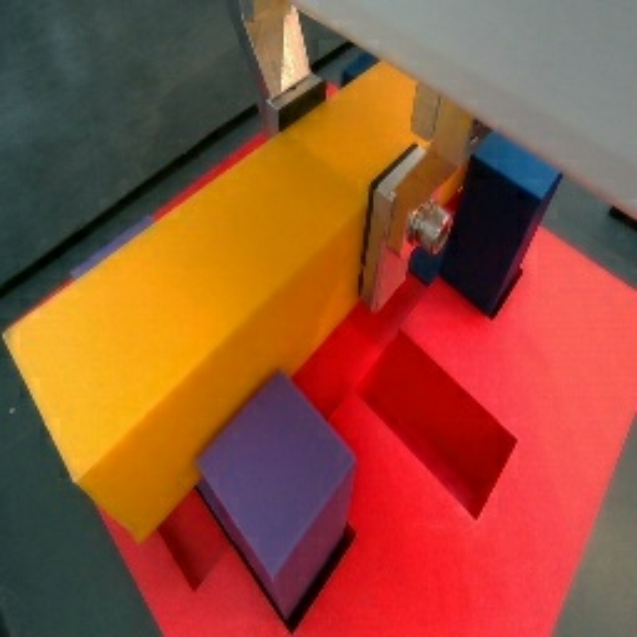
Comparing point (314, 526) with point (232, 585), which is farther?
point (232, 585)

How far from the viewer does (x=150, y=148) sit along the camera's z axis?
0.305m

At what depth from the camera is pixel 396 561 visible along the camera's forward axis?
140mm

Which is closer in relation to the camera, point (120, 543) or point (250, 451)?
point (250, 451)

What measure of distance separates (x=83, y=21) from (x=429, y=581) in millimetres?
337

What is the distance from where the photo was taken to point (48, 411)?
7.8cm

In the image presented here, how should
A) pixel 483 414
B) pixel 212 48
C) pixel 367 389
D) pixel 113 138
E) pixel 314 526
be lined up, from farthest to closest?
pixel 212 48 > pixel 113 138 > pixel 367 389 > pixel 483 414 > pixel 314 526

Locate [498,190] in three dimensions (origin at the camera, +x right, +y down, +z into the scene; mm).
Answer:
(75, -39, 155)

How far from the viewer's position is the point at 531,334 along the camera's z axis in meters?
0.183

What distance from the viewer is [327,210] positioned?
0.358 ft

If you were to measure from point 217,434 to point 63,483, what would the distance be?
0.496ft

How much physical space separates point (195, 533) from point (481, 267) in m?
0.150

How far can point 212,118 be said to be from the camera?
331 millimetres

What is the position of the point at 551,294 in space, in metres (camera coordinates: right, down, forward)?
(0.120, -0.010, 0.194)

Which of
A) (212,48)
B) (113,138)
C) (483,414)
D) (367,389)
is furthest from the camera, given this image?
(212,48)

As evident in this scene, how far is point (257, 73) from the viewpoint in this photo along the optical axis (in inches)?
4.84

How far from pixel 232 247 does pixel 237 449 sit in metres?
0.039

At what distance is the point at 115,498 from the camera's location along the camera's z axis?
3.25 inches

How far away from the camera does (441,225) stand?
0.103m

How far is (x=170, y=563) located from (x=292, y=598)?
0.048 metres

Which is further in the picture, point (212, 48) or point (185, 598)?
point (212, 48)

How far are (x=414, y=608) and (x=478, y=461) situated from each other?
0.232ft

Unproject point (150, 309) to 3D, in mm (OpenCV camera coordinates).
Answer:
(-37, -2, 91)
